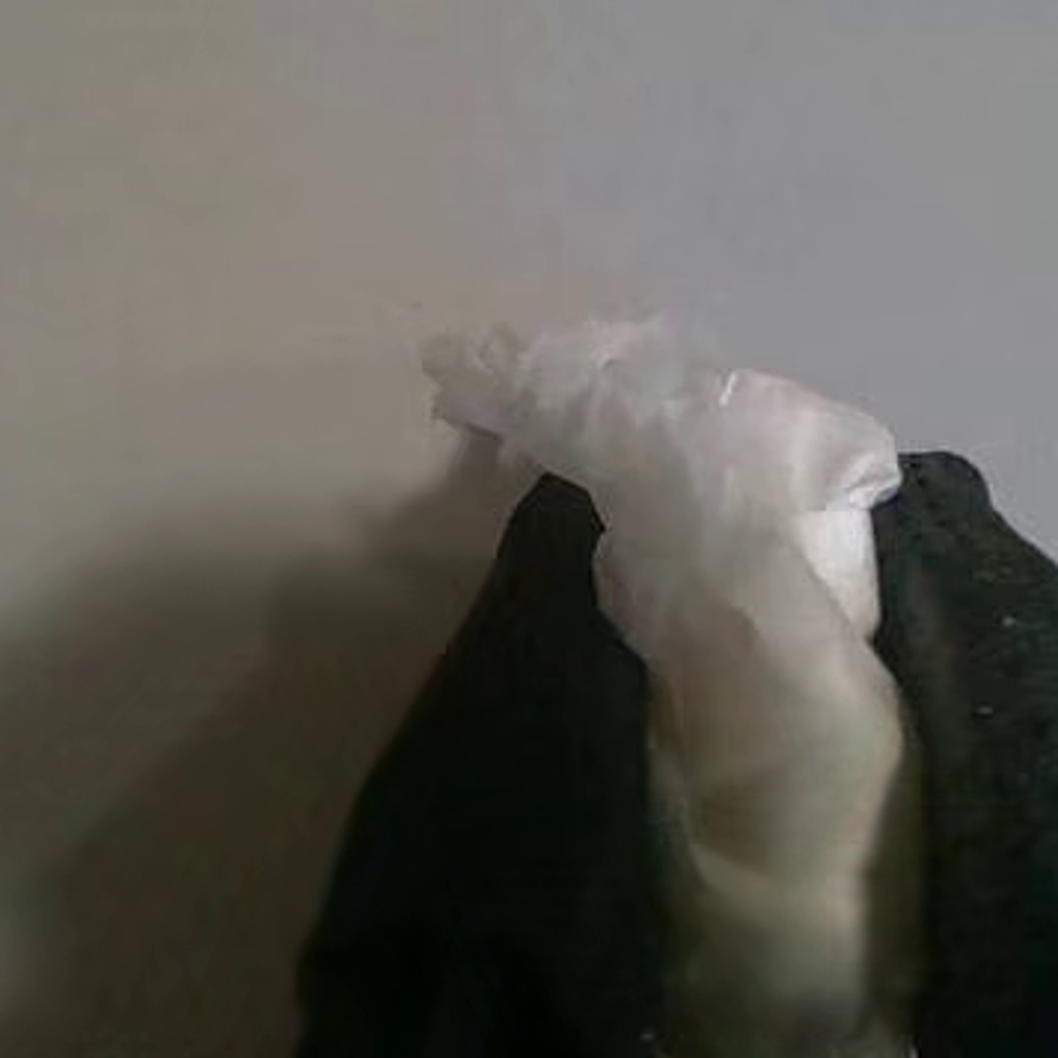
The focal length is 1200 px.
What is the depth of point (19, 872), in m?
0.10
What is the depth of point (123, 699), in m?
0.10
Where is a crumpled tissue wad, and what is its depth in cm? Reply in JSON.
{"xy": [711, 598], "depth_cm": 6.8}
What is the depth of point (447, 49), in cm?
11.8
